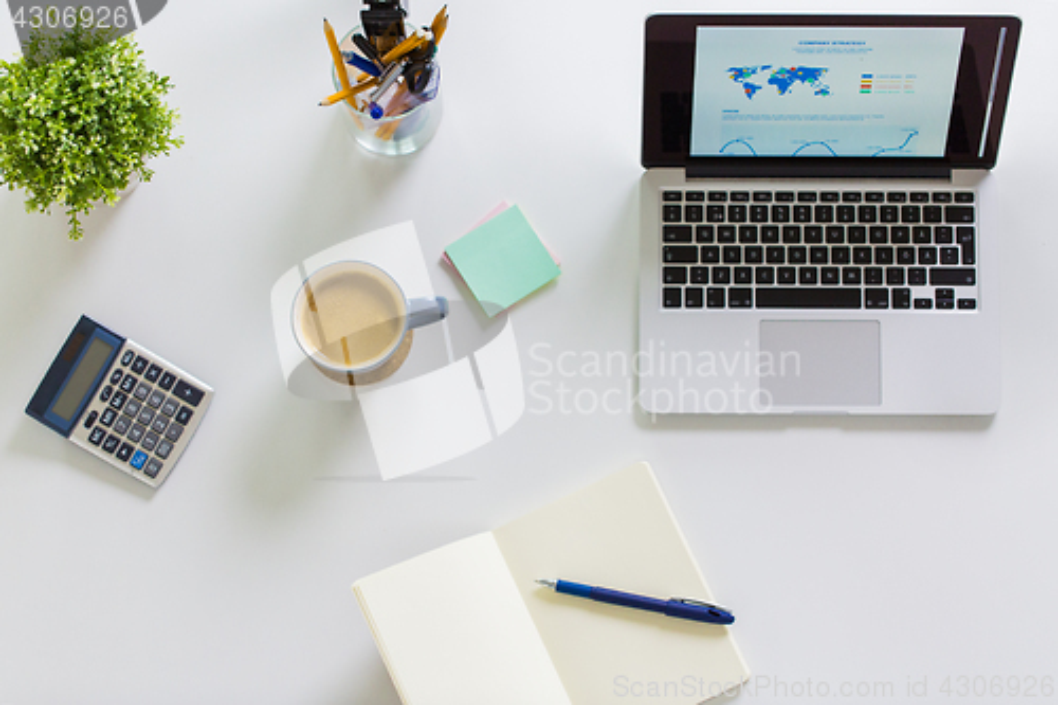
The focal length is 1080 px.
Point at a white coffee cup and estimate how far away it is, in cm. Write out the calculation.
Position in the image: (356, 316)
Endpoints: (290, 322), (447, 308)
Apparent size = sqrt((447 - 290)**2 + (322 - 308)**2) = 158 px
Real size ~ 12.5 cm
Distance = focal length * real size / apparent size = 1080 * 12.5 / 158 = 85.4 cm
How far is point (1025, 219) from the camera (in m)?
0.917
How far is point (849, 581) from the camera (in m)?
0.905
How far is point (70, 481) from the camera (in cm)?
91.9
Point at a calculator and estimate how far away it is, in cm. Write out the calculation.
Position in the image: (121, 403)
Endpoints: (51, 363), (189, 441)
Apparent size = sqrt((189 - 51)**2 + (441 - 363)**2) = 159 px
Real size ~ 13.2 cm
Distance = focal length * real size / apparent size = 1080 * 13.2 / 159 = 89.7 cm
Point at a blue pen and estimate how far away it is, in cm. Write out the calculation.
Position in the image: (646, 602)
Endpoints: (538, 581), (733, 619)
Apparent size = sqrt((733 - 538)**2 + (619 - 581)**2) = 199 px
Real size ~ 16.1 cm
Distance = focal length * real size / apparent size = 1080 * 16.1 / 199 = 87.4 cm
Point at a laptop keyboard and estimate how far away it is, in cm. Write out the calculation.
Position in the image: (817, 248)
Endpoints: (661, 244), (974, 252)
Apparent size = sqrt((974 - 661)**2 + (252 - 244)**2) = 313 px
Real size ~ 26.0 cm
Distance = focal length * real size / apparent size = 1080 * 26.0 / 313 = 89.7 cm
